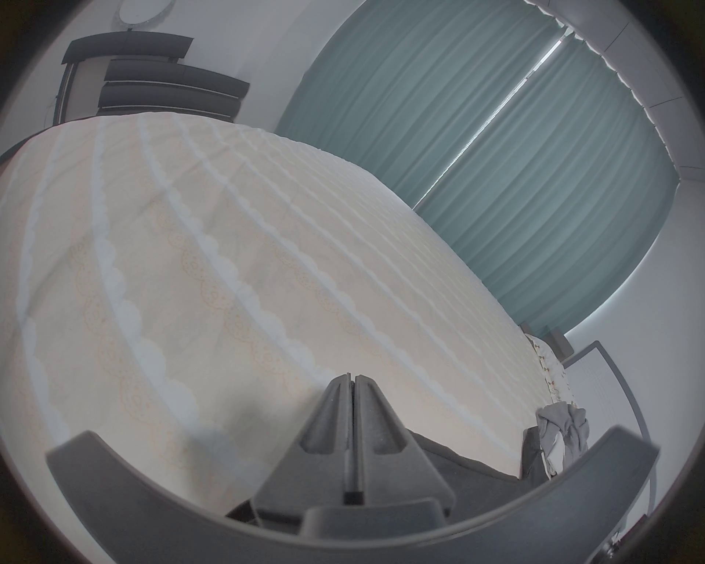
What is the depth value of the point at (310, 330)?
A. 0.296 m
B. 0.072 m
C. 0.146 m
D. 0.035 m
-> C
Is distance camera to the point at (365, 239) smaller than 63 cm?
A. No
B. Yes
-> B
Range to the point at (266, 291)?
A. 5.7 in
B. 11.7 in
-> A
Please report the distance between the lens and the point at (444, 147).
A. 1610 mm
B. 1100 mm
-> B
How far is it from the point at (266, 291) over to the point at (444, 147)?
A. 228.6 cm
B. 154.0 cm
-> B
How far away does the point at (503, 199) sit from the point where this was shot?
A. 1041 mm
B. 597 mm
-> A
